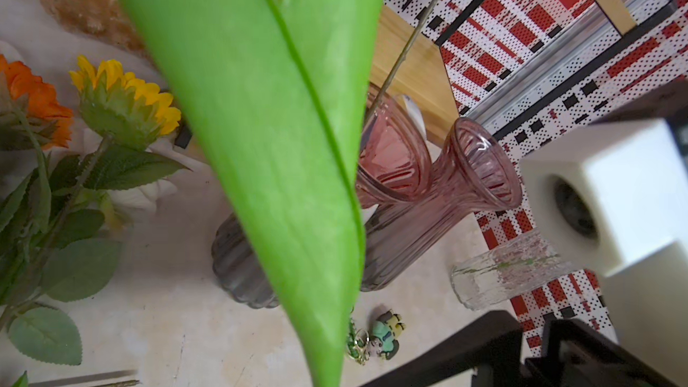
**The yellow sunflower at pixel (128, 110) — how wide is it in reality in millimeters? Just the number.**
55

**How far away from the viewer does the yellow sunflower at pixel (128, 110) sit in millimeters? Just the number.**
292

